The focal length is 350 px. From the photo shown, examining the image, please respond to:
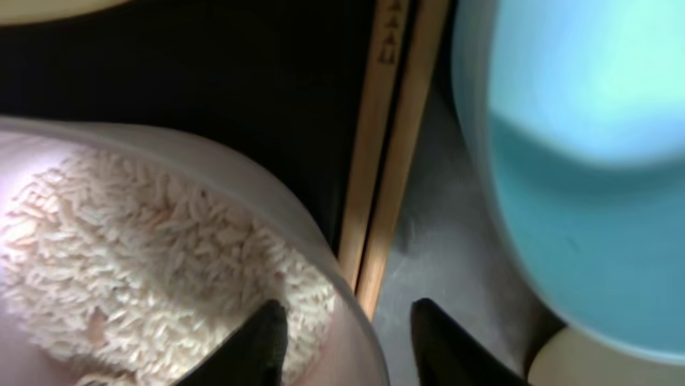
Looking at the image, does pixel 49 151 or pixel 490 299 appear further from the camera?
pixel 490 299

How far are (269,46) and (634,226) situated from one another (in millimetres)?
104

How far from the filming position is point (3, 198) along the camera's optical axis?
88 mm

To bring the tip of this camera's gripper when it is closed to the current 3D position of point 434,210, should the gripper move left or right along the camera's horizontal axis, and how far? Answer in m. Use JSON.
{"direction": "right", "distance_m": 0.028}

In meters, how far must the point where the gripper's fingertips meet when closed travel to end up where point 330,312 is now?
0.007

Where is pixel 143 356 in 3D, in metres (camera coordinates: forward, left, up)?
(0.104, 0.061, -0.049)

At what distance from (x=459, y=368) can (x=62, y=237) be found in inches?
4.00

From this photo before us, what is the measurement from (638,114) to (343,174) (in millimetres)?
85

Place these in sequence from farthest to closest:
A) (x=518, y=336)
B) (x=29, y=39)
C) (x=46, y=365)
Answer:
(x=518, y=336), (x=46, y=365), (x=29, y=39)

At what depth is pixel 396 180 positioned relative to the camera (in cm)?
9.9

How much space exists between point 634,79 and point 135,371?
167 millimetres

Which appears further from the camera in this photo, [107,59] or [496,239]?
[496,239]

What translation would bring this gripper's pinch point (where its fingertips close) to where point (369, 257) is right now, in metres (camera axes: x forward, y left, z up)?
(0.014, -0.009, 0.014)

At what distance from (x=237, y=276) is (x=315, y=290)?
0.073ft

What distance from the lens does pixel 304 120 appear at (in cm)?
9.3

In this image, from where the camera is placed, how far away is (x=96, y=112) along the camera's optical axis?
89mm

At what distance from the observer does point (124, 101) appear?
8.9 cm

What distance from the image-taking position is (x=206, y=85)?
88 mm

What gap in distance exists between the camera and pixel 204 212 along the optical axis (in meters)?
0.090

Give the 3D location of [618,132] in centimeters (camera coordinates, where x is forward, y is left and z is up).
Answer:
(9.9, -7.8, 1.8)

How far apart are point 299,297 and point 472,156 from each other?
64mm

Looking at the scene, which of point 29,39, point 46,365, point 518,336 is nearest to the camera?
point 29,39

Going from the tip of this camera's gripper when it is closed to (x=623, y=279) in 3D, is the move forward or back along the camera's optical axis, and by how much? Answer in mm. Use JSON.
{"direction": "back", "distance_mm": 18}

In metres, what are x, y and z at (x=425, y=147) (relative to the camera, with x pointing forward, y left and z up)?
(0.098, -0.023, 0.013)

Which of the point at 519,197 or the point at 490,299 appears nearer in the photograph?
the point at 519,197

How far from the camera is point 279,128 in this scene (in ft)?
0.307

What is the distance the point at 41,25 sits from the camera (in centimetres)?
8.1
